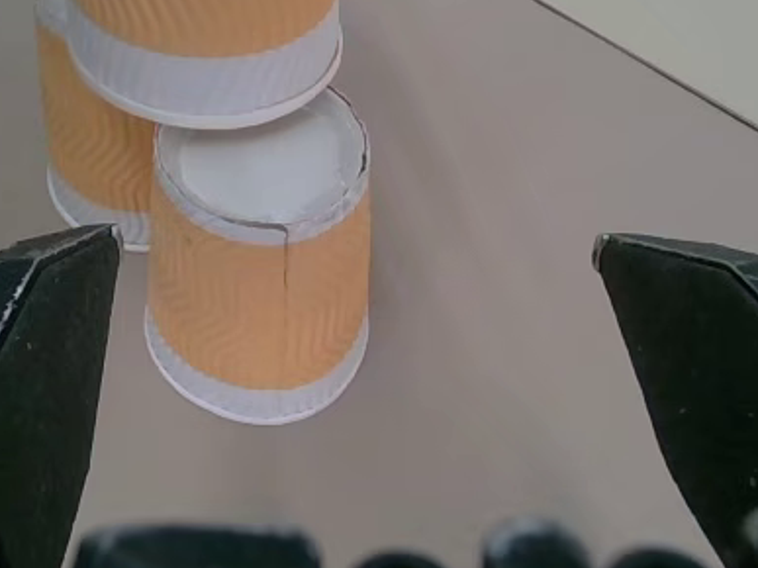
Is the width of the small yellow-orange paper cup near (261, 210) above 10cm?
No.
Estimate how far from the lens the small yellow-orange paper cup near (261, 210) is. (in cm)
18.0cm.
